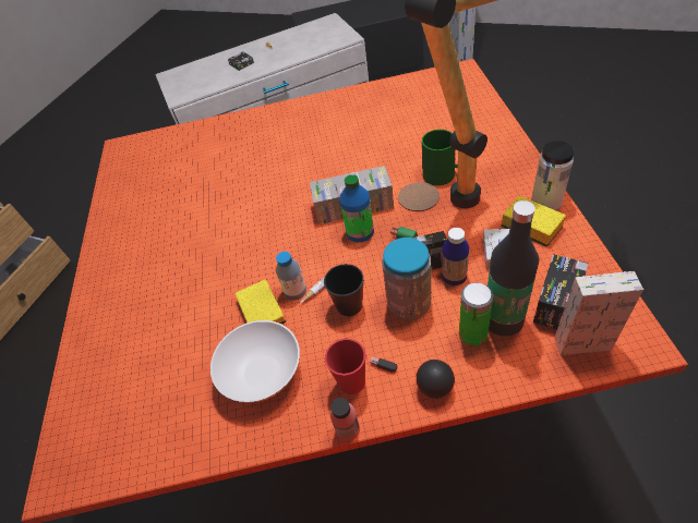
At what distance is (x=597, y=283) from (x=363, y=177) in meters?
0.58

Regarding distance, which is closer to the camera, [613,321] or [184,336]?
[613,321]

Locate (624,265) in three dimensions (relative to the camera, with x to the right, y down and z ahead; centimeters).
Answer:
(97.6, 1.4, 179.9)

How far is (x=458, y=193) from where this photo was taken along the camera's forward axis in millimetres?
1161

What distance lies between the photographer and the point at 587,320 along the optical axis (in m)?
0.83

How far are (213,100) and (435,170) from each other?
1.20m

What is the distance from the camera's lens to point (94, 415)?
0.96 meters

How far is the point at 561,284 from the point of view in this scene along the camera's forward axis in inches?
36.44

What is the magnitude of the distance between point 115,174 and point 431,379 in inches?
42.83

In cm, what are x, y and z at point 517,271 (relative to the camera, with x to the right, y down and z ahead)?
(26.8, 1.6, 80.8)

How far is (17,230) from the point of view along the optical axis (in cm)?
199.8

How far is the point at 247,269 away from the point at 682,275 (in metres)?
1.50

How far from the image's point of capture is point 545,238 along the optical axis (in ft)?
3.47

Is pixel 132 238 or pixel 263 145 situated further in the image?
pixel 263 145

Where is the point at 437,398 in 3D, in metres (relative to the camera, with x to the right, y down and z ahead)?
(0.152, 0.234, 0.869)

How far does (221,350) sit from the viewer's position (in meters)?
0.96

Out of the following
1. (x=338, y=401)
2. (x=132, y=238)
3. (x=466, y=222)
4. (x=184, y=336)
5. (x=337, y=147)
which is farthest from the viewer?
(x=337, y=147)

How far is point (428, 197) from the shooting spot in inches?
47.61

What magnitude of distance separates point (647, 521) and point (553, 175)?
941mm

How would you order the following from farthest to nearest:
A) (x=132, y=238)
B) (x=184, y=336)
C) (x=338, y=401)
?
(x=132, y=238) > (x=184, y=336) > (x=338, y=401)

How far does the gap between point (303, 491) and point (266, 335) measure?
69.2 centimetres

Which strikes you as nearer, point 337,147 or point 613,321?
point 613,321

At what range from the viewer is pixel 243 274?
44.80 inches
